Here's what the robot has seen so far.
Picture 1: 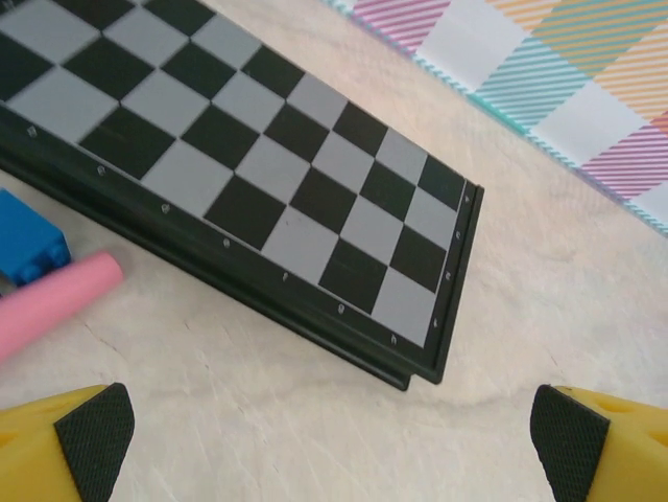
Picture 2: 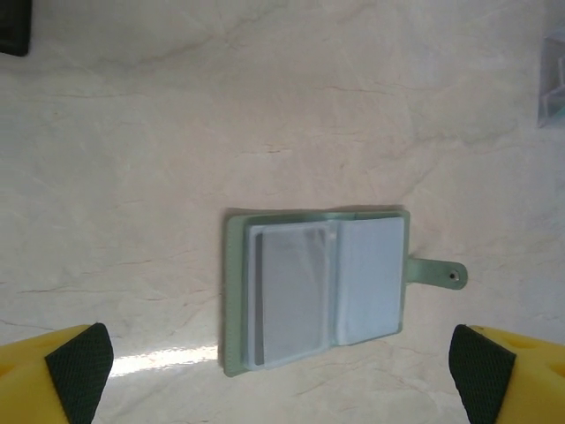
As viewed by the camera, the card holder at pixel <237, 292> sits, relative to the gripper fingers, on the left.
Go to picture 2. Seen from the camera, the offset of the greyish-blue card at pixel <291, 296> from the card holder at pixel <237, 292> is 35mm right, 6mm down and 15mm forward.
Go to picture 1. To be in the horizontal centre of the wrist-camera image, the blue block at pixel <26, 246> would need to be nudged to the right.
